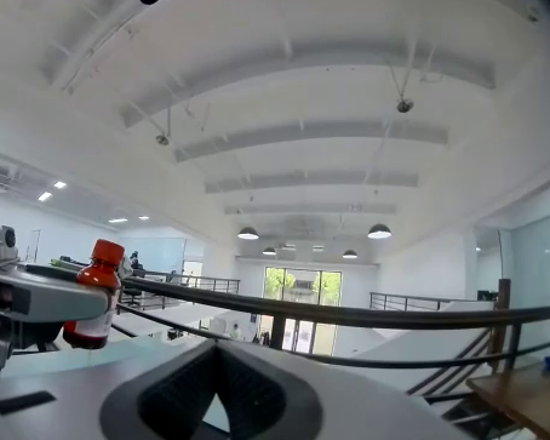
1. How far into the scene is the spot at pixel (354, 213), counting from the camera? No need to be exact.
About 19 feet
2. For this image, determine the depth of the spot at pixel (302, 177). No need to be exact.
About 16 feet
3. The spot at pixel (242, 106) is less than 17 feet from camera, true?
Yes
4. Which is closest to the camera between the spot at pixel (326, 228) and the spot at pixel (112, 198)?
The spot at pixel (112, 198)
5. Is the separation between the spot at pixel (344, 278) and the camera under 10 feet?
No
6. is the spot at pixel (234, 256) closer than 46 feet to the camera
Yes
